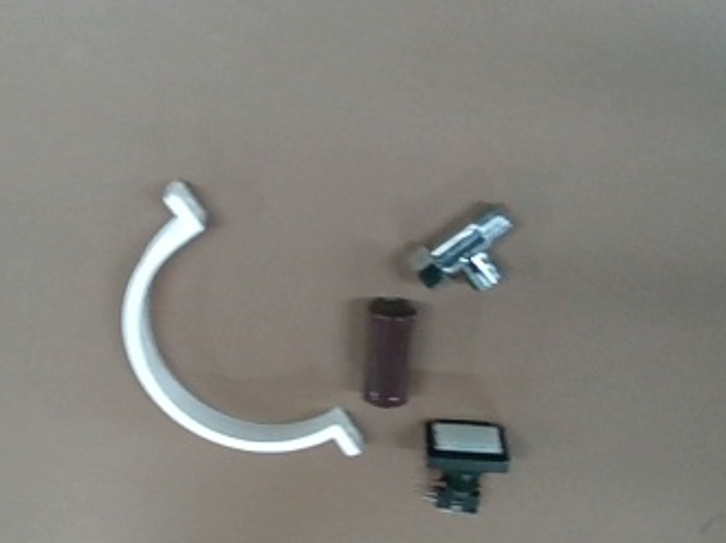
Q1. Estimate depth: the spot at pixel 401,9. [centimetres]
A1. about 46 cm

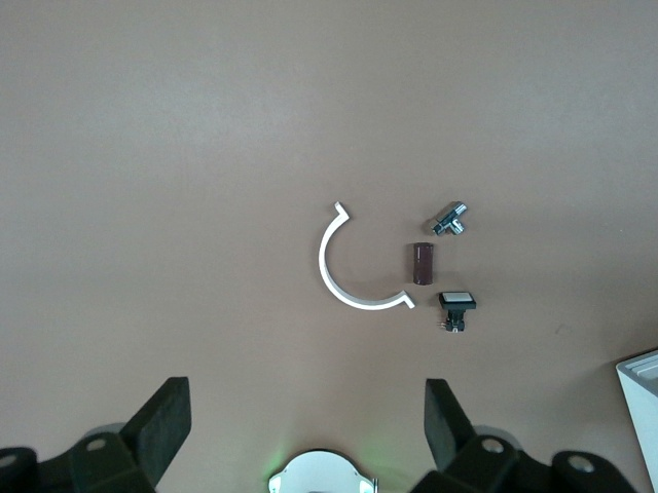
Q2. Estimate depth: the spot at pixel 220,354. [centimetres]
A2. about 68 cm

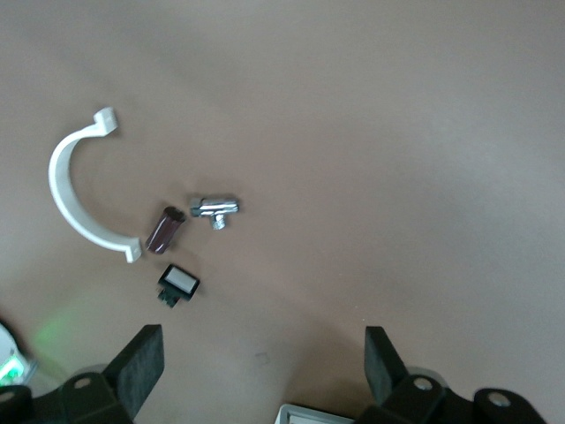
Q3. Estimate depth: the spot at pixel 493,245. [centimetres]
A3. about 42 cm

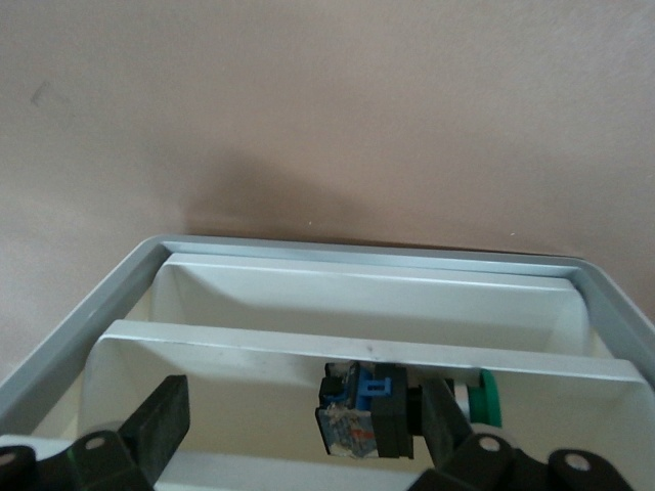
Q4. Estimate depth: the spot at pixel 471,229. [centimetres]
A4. about 24 cm

